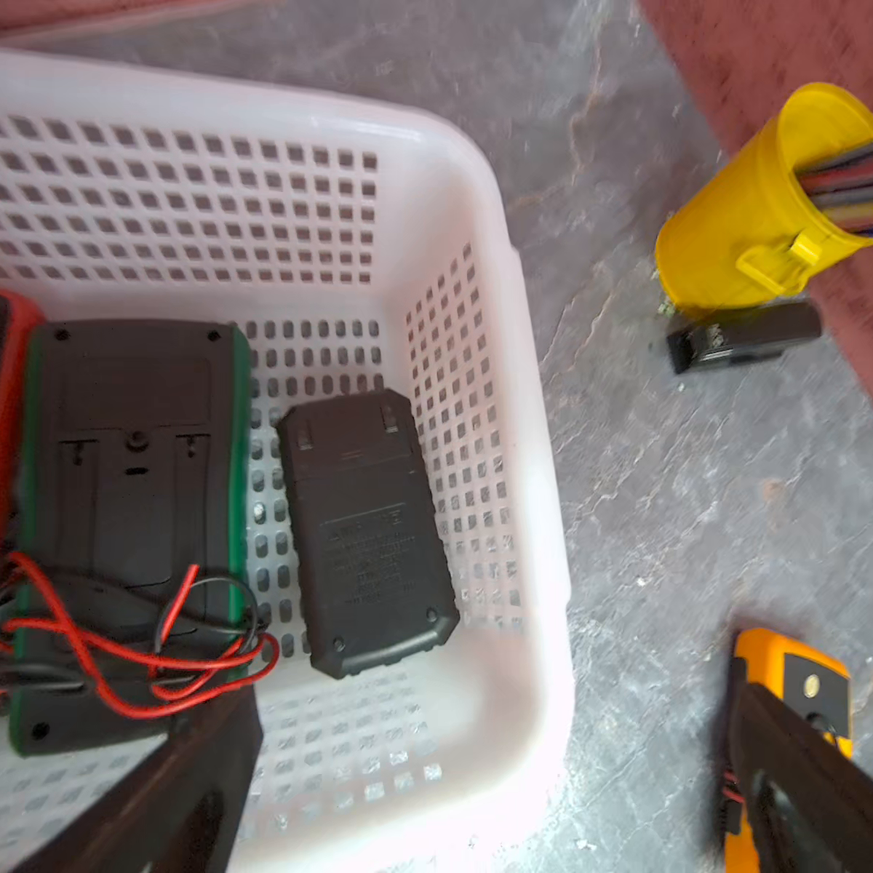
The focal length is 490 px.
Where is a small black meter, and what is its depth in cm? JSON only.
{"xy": [364, 528], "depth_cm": 22.2}
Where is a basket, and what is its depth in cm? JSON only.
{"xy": [175, 97], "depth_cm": 18.6}
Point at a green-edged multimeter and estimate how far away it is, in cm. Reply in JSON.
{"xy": [129, 469], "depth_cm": 21.2}
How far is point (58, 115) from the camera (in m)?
0.18
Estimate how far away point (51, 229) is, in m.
0.22
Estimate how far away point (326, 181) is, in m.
0.23
